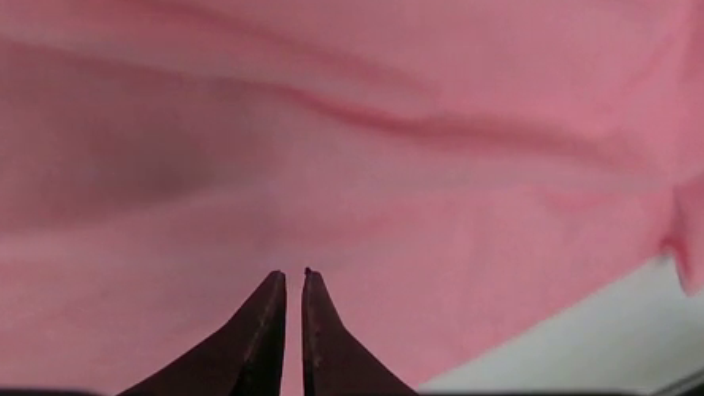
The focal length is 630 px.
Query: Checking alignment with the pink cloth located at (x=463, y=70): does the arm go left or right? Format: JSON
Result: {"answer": "right"}
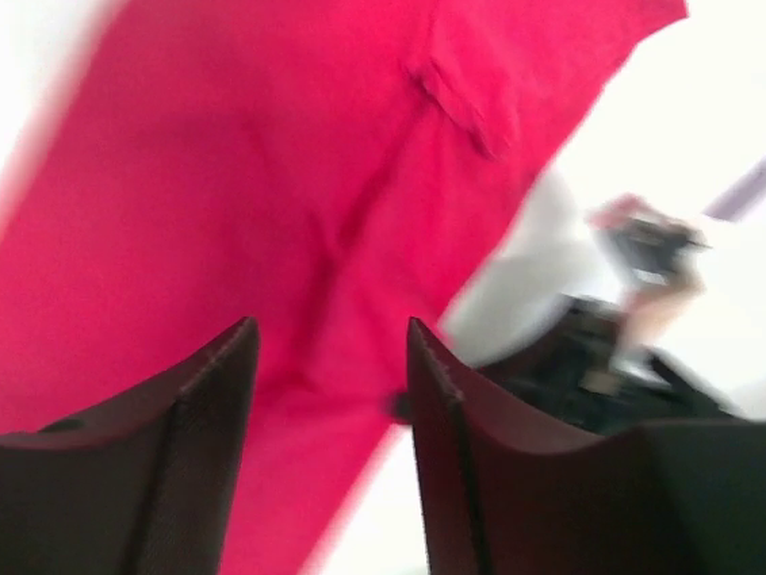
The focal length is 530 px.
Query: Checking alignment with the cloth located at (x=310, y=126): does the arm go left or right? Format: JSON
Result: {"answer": "left"}
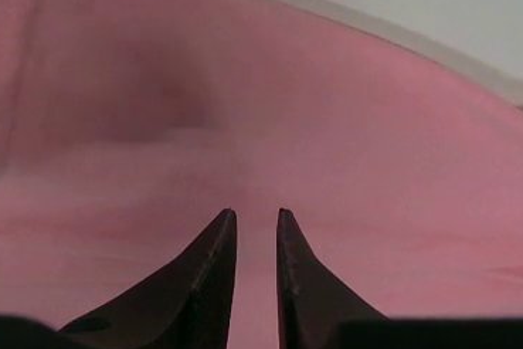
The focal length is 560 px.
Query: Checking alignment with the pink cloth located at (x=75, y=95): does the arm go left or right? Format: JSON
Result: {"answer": "left"}
